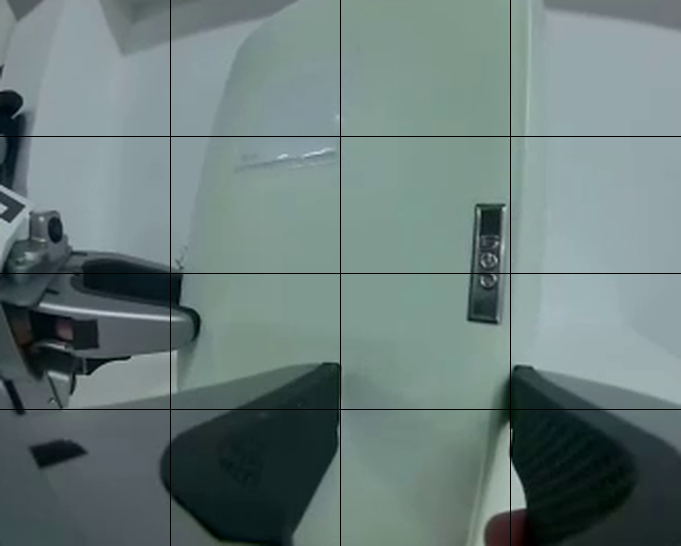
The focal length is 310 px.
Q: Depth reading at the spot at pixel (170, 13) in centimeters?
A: Roughly 59.1 centimeters
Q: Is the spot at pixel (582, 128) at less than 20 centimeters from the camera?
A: No
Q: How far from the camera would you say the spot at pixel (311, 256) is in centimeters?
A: Roughly 12.6 centimeters
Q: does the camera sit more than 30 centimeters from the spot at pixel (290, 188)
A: No
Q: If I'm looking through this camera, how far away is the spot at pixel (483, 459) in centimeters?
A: Roughly 8.1 centimeters
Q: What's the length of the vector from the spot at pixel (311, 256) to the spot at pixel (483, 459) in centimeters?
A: Roughly 9.2 centimeters
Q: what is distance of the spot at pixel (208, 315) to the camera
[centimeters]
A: Roughly 16.8 centimeters
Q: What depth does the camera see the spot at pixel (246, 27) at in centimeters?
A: Roughly 52.9 centimeters
